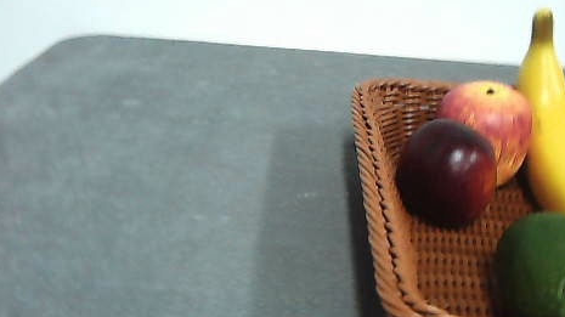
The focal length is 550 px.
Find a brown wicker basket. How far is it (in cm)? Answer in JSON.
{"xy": [402, 272], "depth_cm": 23.0}
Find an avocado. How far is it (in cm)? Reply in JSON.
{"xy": [559, 272], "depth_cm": 25.2}
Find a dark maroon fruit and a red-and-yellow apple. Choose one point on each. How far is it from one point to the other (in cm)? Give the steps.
Dark maroon fruit: pixel (447, 171), depth ≈ 33.1 cm
Red-and-yellow apple: pixel (487, 120), depth ≈ 36.3 cm
Gap across the image ≈ 4.9 cm
Depth gap = 36.3 − 33.1 = 3.2 cm
Total distance = √(gap across the image² + depth gap²) = √(4.9² + 3.2²) = 5.9 cm
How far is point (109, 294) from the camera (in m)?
0.295
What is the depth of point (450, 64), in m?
0.689
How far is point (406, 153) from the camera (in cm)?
35.1
